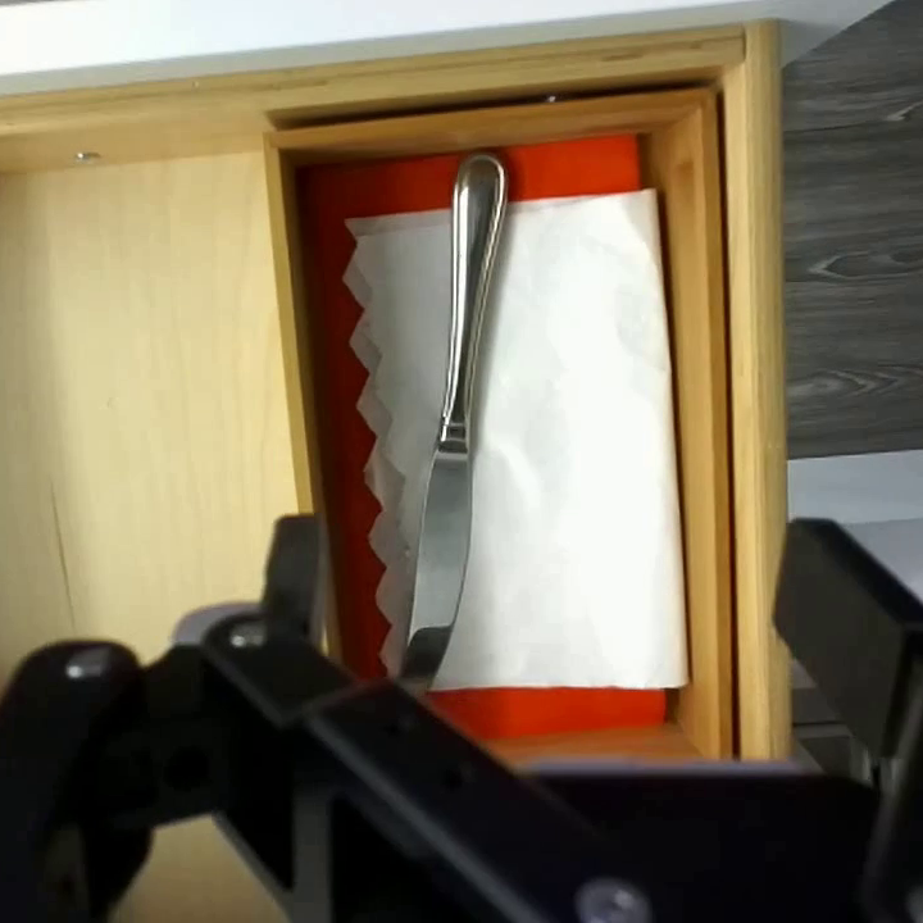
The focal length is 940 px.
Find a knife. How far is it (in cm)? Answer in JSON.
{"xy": [481, 177], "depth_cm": 36.0}
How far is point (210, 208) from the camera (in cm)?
38.1
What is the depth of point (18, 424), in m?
0.400
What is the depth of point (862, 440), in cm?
112.0
